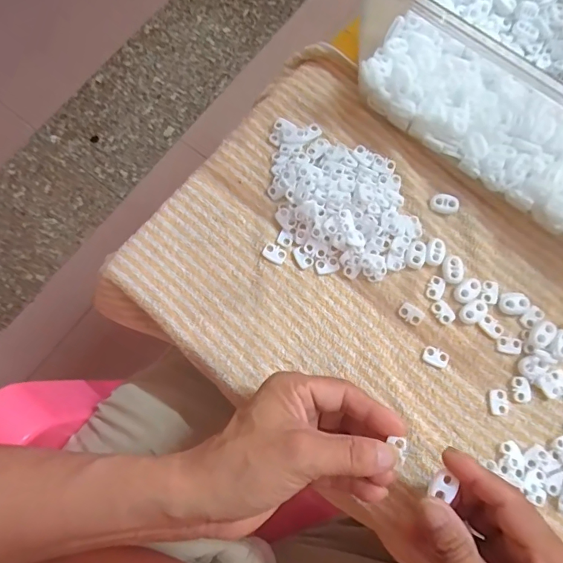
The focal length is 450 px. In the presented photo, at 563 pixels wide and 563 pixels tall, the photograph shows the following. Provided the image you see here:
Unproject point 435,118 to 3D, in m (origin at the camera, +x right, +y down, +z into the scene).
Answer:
(0.118, -0.124, 0.340)

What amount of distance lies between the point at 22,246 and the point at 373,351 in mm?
804

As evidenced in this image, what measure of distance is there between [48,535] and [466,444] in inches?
10.81

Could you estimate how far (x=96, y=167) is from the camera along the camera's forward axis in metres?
0.916

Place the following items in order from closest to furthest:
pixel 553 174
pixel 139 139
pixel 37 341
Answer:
pixel 553 174
pixel 37 341
pixel 139 139

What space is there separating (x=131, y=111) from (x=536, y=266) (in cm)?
87.1

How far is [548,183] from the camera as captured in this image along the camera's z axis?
332 millimetres

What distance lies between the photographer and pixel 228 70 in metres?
0.964

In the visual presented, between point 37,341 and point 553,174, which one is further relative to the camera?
point 37,341

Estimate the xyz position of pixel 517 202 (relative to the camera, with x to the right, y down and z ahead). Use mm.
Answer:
(180, -61, 340)

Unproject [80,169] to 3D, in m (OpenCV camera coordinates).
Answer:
(-0.419, -0.233, 0.925)

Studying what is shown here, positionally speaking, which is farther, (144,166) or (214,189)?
(144,166)

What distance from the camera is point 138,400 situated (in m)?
0.378

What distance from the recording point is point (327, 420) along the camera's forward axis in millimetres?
300

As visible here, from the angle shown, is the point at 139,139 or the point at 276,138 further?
the point at 139,139

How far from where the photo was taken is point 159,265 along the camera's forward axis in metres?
0.351

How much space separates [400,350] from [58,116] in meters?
0.916

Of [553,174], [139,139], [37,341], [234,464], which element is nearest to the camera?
[234,464]

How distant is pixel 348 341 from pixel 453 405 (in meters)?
0.089

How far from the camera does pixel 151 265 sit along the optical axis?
13.82 inches

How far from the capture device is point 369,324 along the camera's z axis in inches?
13.42

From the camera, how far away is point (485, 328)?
0.337m

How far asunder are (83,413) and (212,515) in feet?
0.657
